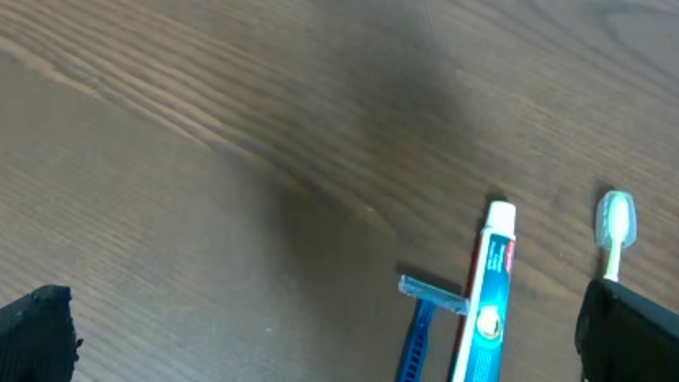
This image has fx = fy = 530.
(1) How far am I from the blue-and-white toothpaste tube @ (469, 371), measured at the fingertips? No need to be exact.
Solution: The distance separating the blue-and-white toothpaste tube @ (469, 371) from the fingertips is 25cm.
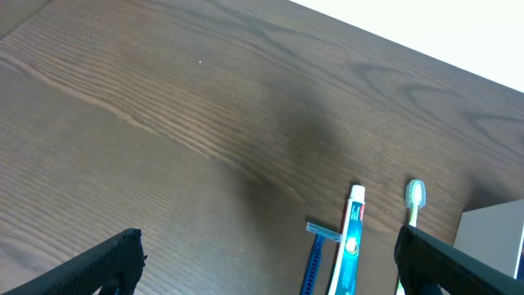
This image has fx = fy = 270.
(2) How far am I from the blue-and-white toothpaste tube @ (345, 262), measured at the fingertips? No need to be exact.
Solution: The distance separating the blue-and-white toothpaste tube @ (345, 262) from the fingertips is 25cm.
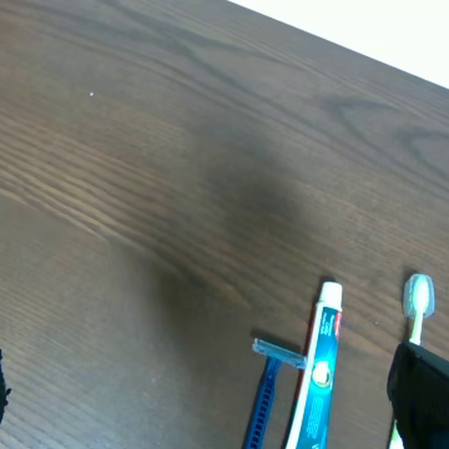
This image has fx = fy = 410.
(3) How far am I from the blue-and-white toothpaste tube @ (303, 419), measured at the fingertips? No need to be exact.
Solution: The distance separating the blue-and-white toothpaste tube @ (303, 419) from the fingertips is 25cm.
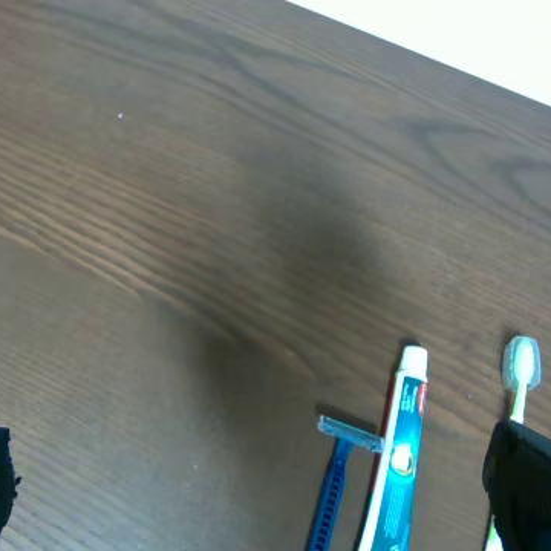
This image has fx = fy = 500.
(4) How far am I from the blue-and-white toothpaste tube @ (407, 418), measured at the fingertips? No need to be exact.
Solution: The distance separating the blue-and-white toothpaste tube @ (407, 418) from the fingertips is 26cm.
